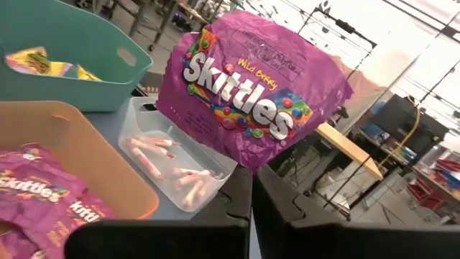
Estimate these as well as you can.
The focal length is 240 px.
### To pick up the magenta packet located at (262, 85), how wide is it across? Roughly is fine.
3 in

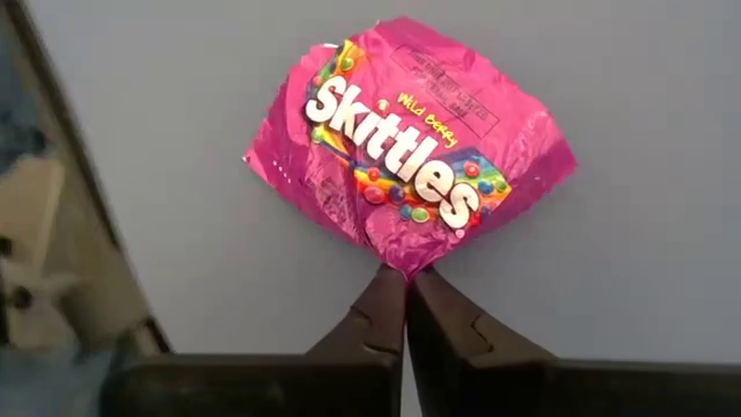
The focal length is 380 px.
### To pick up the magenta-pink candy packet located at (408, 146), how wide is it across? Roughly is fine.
3 in

